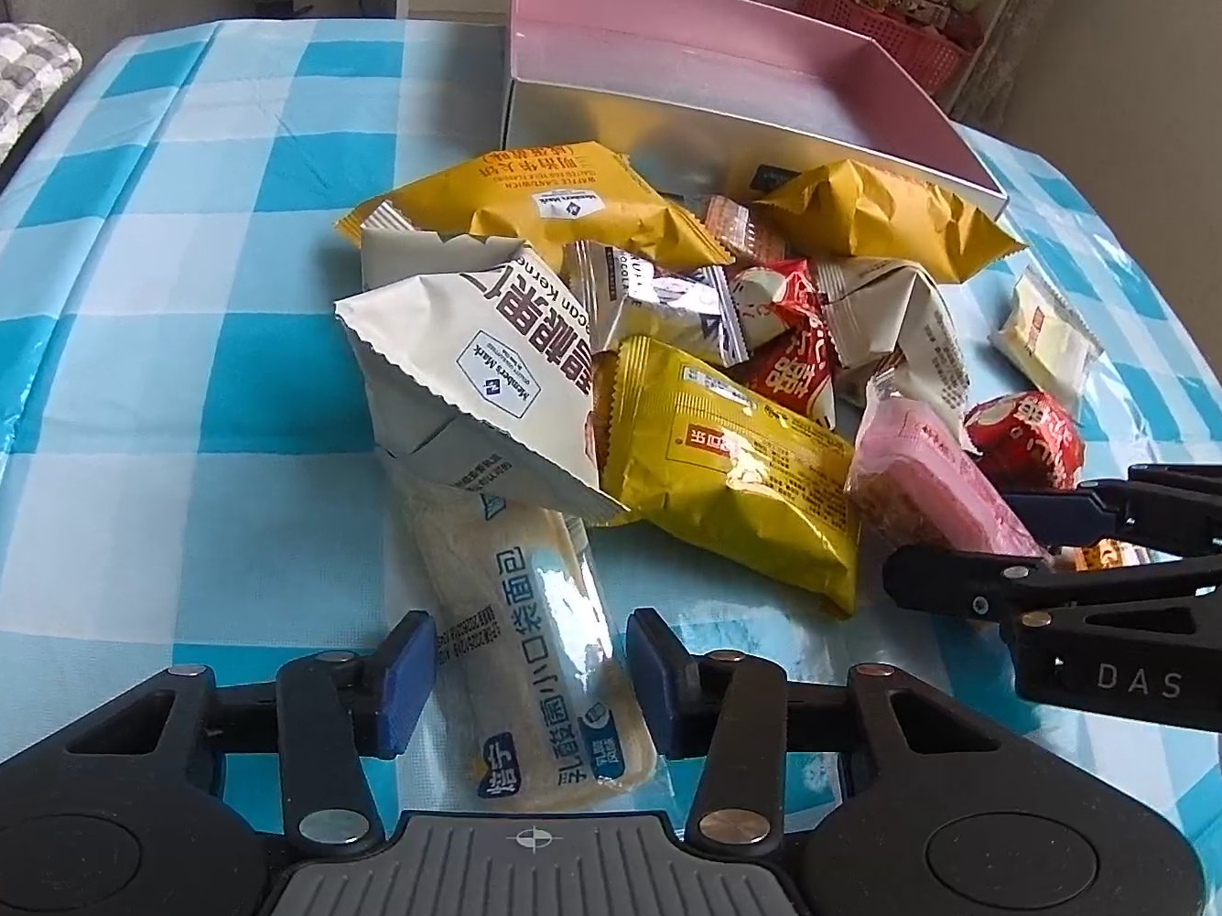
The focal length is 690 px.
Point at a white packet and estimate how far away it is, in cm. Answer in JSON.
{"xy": [477, 361], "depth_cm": 14.0}
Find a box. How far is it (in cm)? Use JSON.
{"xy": [720, 91], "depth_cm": 34.7}
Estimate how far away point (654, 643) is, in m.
0.121
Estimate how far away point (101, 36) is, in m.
0.365
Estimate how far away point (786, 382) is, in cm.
20.5
